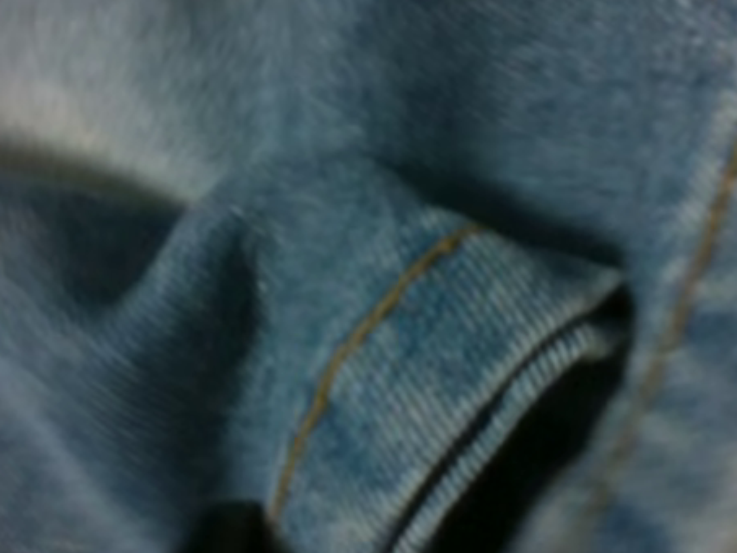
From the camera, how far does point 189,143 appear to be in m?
0.123

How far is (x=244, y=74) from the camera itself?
0.395ft

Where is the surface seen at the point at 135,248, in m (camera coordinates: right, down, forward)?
(-0.029, -0.004, 0.125)

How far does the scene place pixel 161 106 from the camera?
0.122 meters

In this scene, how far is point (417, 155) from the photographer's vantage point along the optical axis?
11.6 cm

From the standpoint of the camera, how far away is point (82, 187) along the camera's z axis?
0.419 feet

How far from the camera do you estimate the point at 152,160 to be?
12.4cm

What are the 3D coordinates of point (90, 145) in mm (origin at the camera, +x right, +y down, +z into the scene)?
(-34, -16, 126)

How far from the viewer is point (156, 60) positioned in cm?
12.1

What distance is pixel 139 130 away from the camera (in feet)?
0.406

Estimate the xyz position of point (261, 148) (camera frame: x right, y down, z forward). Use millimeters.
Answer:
(-13, -16, 122)

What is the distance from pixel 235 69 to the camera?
120mm
